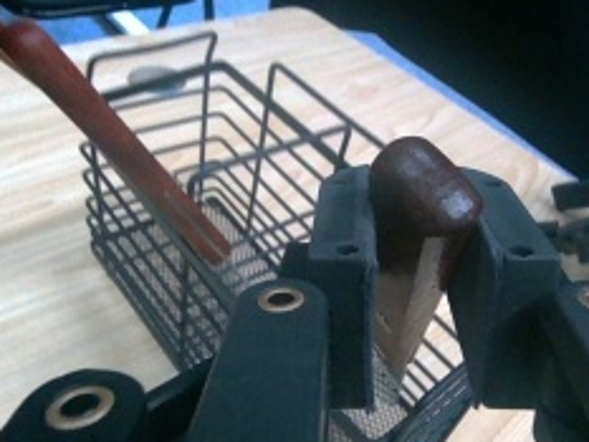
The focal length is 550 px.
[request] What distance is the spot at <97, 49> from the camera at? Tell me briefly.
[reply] Close to 51.8 cm.
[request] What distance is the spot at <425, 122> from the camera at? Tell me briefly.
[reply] Close to 52.4 cm.
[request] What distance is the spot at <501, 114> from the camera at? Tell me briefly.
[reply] Close to 135.8 cm.
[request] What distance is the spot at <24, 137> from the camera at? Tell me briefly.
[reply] Close to 41.4 cm.
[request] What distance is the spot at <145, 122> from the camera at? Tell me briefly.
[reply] Close to 44.9 cm.
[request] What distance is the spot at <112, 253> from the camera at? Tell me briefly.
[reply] Close to 32.4 cm.
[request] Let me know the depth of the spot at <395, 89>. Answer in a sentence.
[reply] The depth is 56.1 cm.
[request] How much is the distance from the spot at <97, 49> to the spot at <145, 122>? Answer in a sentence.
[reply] It's about 12.2 cm.
